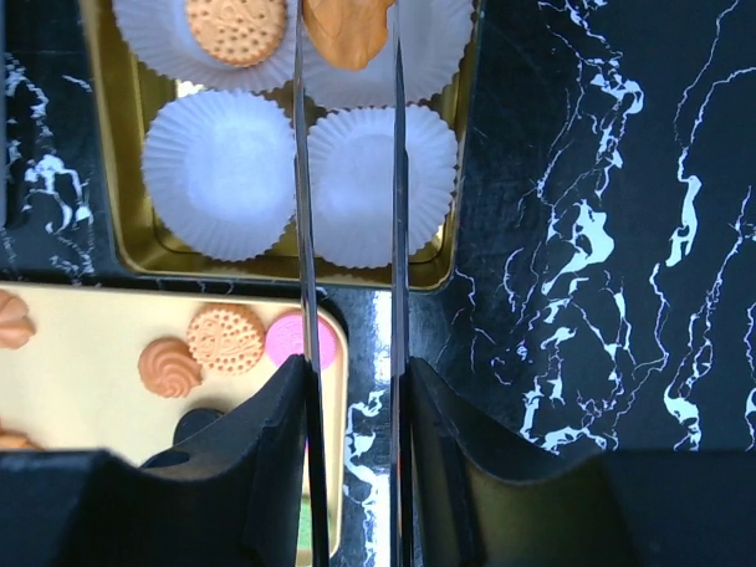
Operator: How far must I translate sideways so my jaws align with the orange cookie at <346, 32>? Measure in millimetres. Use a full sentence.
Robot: The left-right offset of the orange cookie at <346, 32> with respect to the end effector is 4 mm to the left.
